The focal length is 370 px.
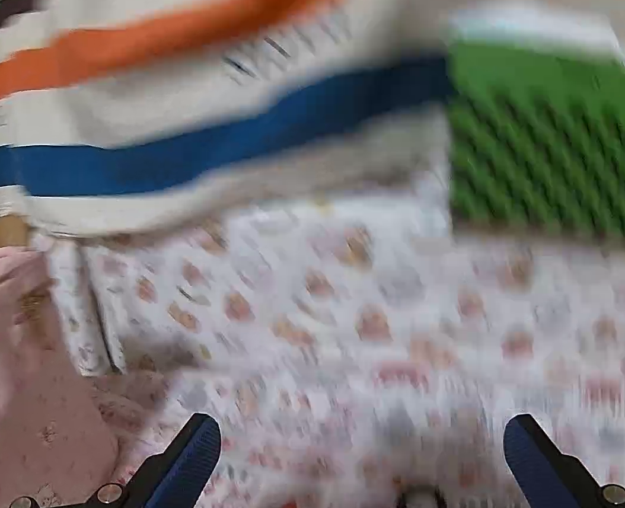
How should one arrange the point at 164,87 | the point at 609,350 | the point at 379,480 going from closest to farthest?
the point at 379,480 → the point at 609,350 → the point at 164,87

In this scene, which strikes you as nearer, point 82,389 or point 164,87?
point 82,389

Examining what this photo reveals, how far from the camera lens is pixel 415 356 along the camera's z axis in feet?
1.02

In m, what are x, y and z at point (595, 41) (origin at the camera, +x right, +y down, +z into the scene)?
(0.201, -0.178, 0.179)

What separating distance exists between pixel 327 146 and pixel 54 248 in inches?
14.25

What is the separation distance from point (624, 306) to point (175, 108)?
44.5 centimetres

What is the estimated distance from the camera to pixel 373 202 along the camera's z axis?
28.9 cm

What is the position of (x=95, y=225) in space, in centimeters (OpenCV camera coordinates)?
(-24.3, -4.1, 35.5)

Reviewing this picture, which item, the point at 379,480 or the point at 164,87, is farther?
the point at 164,87

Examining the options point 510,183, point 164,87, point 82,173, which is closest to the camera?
point 510,183

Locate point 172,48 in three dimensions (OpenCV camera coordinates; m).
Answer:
(-0.134, -0.194, 0.282)

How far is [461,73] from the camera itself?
20.2cm

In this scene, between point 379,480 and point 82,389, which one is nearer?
point 379,480

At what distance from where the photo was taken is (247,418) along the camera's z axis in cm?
26.4

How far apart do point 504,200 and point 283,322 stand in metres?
0.22

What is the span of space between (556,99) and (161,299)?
0.41m

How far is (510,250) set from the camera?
0.826ft

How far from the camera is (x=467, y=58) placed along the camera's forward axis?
196mm

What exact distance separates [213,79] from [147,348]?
12.04 inches

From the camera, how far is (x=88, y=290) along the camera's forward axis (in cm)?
40.4

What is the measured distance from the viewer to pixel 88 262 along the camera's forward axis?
1.277ft

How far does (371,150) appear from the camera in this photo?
314 millimetres

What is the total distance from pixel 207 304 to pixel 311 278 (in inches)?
4.69
